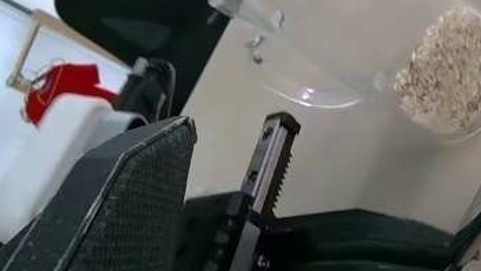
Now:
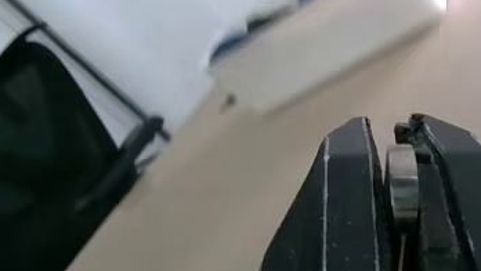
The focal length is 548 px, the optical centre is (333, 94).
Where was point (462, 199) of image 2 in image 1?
on the gripper
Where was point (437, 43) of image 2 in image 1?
out of view
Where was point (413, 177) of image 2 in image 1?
on the gripper
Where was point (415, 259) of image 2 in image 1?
on the gripper
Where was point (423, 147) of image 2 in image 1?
on the gripper
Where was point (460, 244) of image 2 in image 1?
on the gripper
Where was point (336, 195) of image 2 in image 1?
on the gripper
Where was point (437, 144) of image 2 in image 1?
on the gripper
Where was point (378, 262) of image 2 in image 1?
on the gripper
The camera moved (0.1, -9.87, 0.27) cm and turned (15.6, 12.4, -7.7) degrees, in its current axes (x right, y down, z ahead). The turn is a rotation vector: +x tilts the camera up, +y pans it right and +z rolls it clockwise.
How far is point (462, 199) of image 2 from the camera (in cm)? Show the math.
In image 1: it moves with the camera, so can't triangulate
Estimated depth ≈ 6.8 cm
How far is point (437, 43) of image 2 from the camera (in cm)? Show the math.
In image 1: out of view, so can't triangulate
Estimated depth ≈ 44.5 cm
